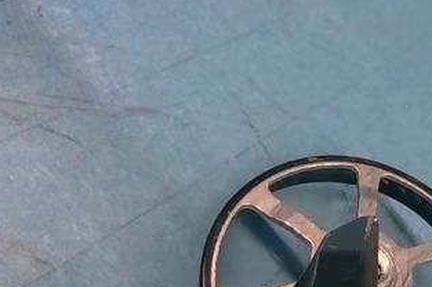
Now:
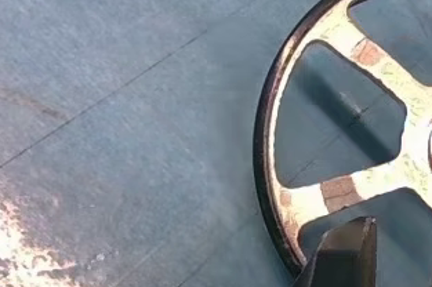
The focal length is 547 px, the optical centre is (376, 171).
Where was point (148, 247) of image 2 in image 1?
out of view
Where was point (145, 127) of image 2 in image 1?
[113, 274]
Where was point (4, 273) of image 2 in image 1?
out of view
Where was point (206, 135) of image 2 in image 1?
[160, 282]
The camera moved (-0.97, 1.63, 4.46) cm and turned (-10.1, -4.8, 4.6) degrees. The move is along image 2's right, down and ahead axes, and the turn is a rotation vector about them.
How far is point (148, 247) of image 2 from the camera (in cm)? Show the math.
Match in image 1: out of view, so can't triangulate
Depth by eye ~ 11.1 cm
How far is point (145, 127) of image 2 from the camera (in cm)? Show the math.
Match in image 1: (113, 274)
Lens distortion: small
Without the rotation = (113, 274) rotated by (10.1, 4.8, -4.6) degrees = (177, 192)
Disparity in y = 192 - 127 = 65 px
Pixels from centre = 192 - 171 = 21 px
Depth = (focal length * move down - pixels from centre * move ahead) / disparity = (547 * 1.63 - 21 * 4.46) / 65 = (891.61 - 93.66) / 65 = 797.95 / 65 = 12.3 cm
